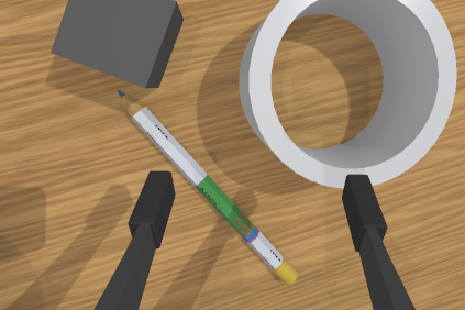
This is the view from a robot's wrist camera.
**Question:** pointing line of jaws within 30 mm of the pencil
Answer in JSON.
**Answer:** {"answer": false}

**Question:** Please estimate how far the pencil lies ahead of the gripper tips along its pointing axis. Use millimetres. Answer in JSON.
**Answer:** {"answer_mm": 37}

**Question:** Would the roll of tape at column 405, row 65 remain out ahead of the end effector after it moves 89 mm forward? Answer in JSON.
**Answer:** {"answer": false}

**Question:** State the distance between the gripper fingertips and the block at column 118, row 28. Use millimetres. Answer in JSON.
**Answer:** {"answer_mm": 84}

